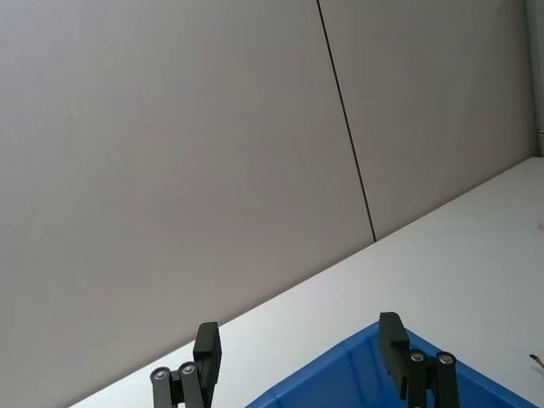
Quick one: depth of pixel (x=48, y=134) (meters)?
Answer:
Depth: 0.429 m.
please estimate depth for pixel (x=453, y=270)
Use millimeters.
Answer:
I'd estimate 515 mm.
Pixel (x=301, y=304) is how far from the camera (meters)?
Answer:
About 0.546 m.
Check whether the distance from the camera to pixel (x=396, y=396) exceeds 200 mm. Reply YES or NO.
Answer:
YES
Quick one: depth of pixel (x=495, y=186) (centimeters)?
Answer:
It's roughly 71.6 cm from the lens.
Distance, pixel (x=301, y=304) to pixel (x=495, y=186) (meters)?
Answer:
It comes to 0.447 m.
